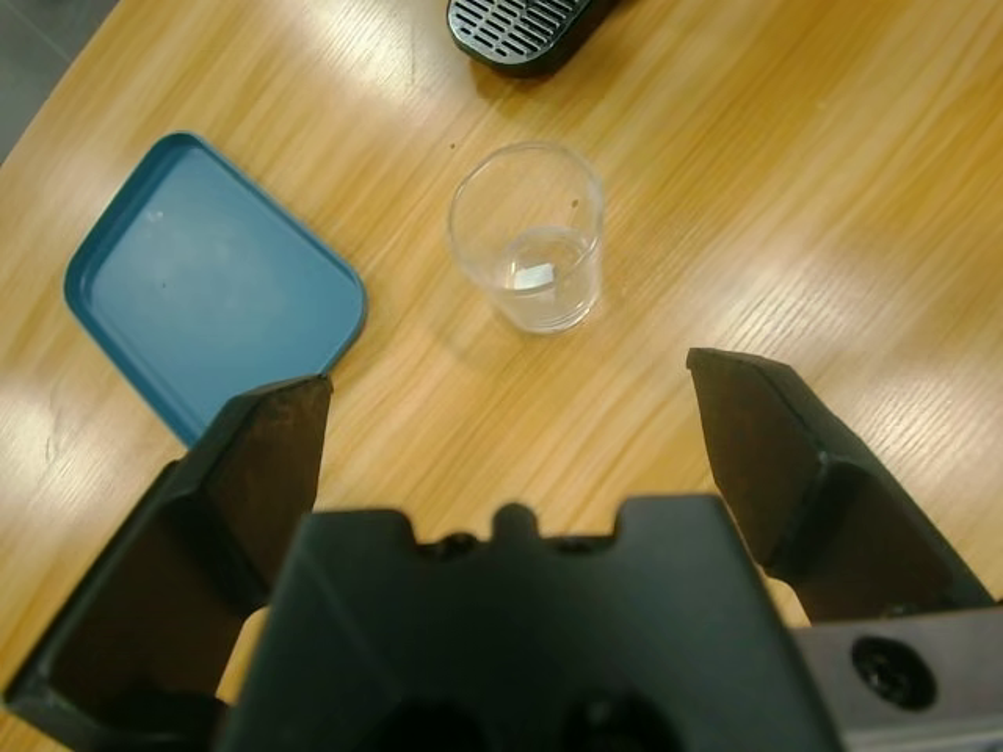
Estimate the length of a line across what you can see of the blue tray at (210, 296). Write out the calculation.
Real size: about 17.2 cm
Opposite edges: (133, 382), (282, 210)
Size in the image = sqrt((282 - 133)^2 + (382 - 210)^2) = 228 px
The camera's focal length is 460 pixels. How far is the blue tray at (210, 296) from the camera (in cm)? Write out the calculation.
Distance from the camera = focal length * real size / size in the image = 460 * 17.2 / 228 = 34.7 cm
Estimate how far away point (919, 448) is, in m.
0.242
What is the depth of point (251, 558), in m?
0.082
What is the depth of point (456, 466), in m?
0.296
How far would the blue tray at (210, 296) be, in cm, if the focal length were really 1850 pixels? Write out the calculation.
Distance from the camera = focal length * real size / size in the image = 1850 * 17.2 / 228 = 139.6 cm
